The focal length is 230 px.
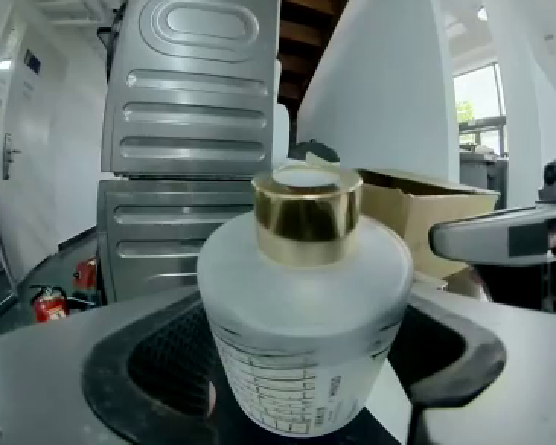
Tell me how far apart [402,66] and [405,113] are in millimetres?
277

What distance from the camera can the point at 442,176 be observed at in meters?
0.885

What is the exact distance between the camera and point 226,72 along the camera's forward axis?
543mm

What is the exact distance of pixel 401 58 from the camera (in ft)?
3.106

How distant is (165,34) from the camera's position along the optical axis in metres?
0.463

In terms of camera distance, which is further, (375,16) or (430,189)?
(375,16)

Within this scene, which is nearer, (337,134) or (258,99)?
(258,99)

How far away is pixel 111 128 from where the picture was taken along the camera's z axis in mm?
487

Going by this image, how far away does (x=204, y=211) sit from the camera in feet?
2.007

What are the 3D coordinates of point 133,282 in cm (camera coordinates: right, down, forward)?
(-39.4, 17.6, 58.7)

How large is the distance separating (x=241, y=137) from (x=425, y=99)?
93.6 centimetres

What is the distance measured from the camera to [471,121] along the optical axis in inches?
189.01

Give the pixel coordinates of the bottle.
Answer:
(303, 316)

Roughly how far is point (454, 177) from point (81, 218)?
3755 millimetres

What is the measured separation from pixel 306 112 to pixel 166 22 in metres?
1.751

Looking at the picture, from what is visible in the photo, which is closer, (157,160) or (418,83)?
(157,160)

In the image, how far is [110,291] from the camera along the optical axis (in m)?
0.571

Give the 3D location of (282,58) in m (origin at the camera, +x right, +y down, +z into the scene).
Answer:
(0.021, -1.321, 1.563)
